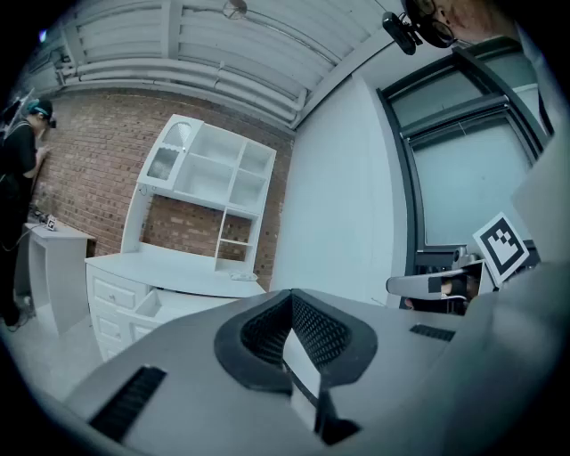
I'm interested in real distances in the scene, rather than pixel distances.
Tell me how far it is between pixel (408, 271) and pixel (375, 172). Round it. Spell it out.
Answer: fifty-five centimetres
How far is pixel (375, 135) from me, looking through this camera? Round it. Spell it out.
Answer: sixty-one centimetres
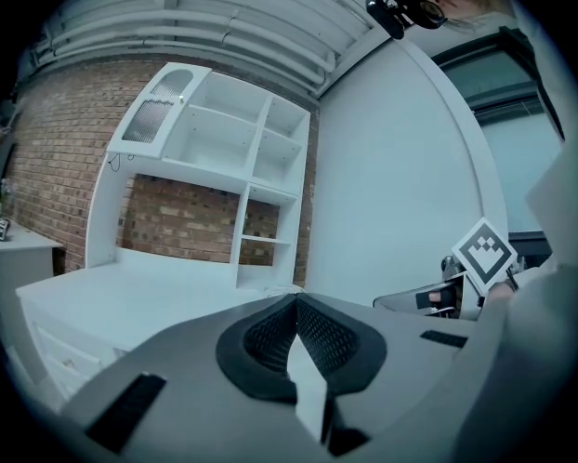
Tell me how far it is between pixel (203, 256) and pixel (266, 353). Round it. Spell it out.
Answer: eighty-five centimetres
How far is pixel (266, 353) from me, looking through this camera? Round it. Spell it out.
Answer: seven centimetres
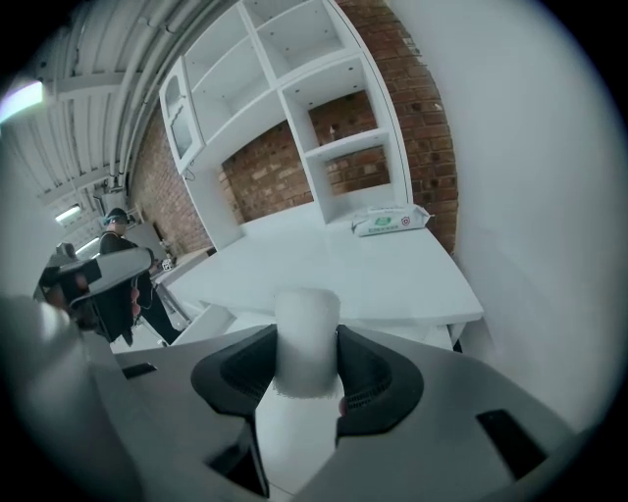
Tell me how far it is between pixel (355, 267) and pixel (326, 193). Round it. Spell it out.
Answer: thirty-six centimetres
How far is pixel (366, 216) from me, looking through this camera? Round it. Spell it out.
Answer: thirty-three centimetres
